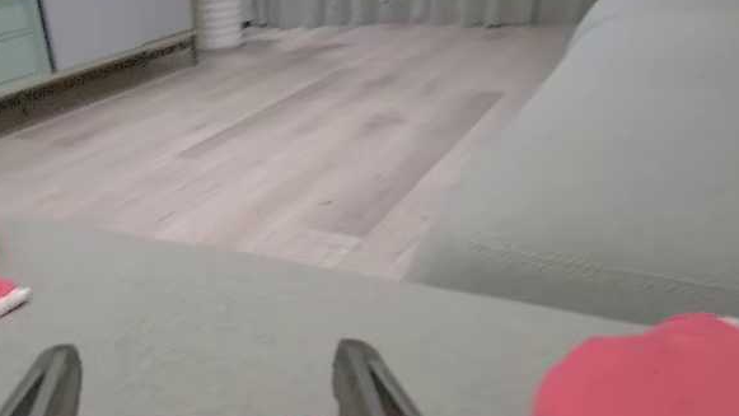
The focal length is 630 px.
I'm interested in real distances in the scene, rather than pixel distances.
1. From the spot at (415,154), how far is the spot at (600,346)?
roughly 5.0 ft
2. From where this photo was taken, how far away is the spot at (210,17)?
roughly 10.4 ft
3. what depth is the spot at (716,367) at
roughly 0.7 ft
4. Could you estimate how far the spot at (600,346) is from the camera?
roughly 0.8 ft
